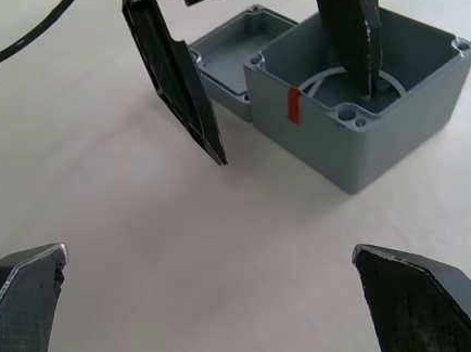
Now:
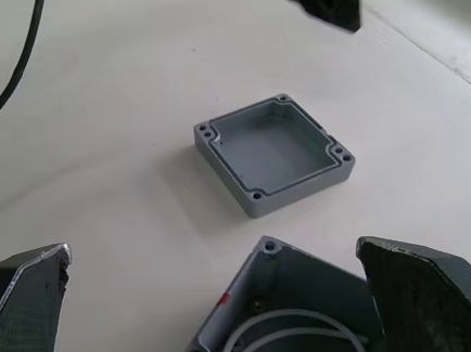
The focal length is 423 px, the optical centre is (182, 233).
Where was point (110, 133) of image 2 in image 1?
[97, 85]
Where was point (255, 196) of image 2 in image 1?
[247, 100]
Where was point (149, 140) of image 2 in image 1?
[135, 81]
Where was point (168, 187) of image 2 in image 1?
[163, 116]
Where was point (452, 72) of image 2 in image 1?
out of view
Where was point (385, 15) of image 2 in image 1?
out of view
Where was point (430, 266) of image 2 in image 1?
on the gripper
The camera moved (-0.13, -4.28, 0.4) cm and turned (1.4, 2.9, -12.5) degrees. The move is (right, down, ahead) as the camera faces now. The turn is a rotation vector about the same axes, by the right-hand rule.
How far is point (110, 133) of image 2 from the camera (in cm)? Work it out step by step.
Same point in image 1: (97, 85)
Lens distortion: small
Without the rotation = (97, 85) rotated by (-1.4, -2.9, 12.5) degrees = (109, 78)
Disparity in y = 78 - 133 = -55 px
Pixels from centre = 78 - 233 = -155 px
Depth = (focal length * move down - pixels from centre * move ahead) / disparity = (423 * (-4.28) - (-155) * 0.4) / (-55) = (-1810.44 - (-62)) / (-55) = -1748.44 / (-55) = 31.8 cm
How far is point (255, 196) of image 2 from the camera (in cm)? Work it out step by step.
Same point in image 1: (247, 100)
Lens distortion: small
Without the rotation = (247, 100) rotated by (-1.4, -2.9, 12.5) degrees = (251, 127)
Disparity in y = 127 - 196 = -69 px
Pixels from centre = 127 - 233 = -106 px
Depth = (focal length * move down - pixels from centre * move ahead) / disparity = (423 * (-4.28) - (-106) * 0.4) / (-69) = (-1810.44 - (-42.4)) / (-69) = -1768.04 / (-69) = 25.6 cm
